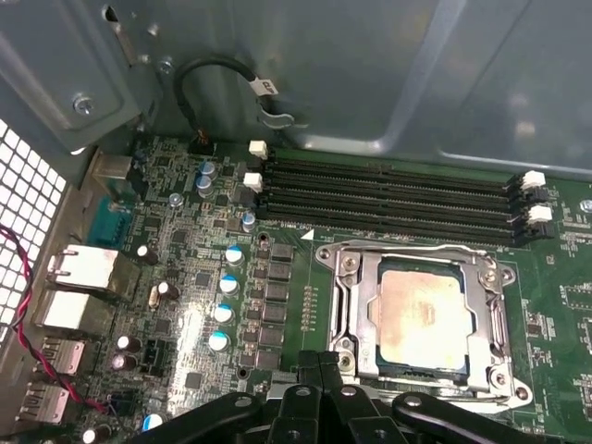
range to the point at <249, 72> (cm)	16.8
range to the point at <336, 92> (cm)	17.6
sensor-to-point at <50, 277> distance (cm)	14.9
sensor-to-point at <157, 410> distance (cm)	15.7
